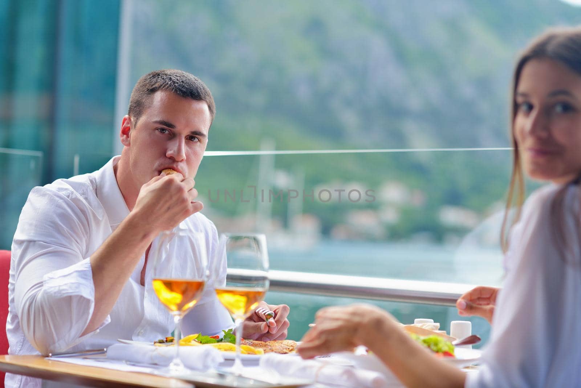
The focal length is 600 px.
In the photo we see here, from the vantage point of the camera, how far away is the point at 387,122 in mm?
17641

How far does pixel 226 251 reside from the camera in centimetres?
101

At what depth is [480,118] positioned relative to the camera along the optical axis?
57.4 feet

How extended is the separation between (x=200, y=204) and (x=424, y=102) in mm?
16937

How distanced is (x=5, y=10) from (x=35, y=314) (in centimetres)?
258

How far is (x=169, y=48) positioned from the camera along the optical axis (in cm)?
1552

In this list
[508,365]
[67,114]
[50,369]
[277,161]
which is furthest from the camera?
[67,114]

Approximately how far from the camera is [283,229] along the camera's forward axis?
15.4 m

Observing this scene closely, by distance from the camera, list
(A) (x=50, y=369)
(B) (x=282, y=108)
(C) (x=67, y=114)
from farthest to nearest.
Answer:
(B) (x=282, y=108) > (C) (x=67, y=114) > (A) (x=50, y=369)

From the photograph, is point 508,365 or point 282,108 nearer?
point 508,365

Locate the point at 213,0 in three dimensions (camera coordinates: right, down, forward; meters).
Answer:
(-2.16, -5.40, 16.77)

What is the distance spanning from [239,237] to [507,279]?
0.43 metres

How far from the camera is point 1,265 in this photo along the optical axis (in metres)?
1.65

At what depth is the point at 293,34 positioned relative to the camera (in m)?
18.4

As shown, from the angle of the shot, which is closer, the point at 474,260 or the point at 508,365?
the point at 508,365

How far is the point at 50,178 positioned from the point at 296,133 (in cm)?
1413

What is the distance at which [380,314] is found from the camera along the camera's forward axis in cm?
89

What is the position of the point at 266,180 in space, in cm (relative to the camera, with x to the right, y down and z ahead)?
(-11, -7, 283)

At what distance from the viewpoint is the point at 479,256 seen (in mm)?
3467

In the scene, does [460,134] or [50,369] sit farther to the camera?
[460,134]

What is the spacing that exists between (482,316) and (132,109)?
1.20 m

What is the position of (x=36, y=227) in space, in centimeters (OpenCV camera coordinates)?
(-61, 8, 143)

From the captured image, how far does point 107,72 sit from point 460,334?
2975 millimetres
